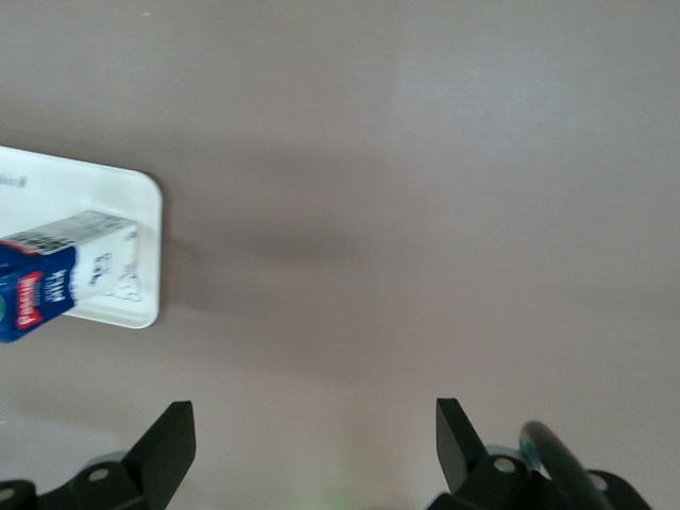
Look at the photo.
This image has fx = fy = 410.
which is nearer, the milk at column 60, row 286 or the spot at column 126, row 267 The milk at column 60, row 286
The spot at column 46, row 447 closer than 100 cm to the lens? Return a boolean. True
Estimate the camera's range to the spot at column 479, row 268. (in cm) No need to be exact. 50 cm
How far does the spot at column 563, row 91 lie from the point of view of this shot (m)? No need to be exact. 0.43 m
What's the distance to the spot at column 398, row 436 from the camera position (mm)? 586 mm
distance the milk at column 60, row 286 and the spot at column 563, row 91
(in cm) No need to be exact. 56 cm
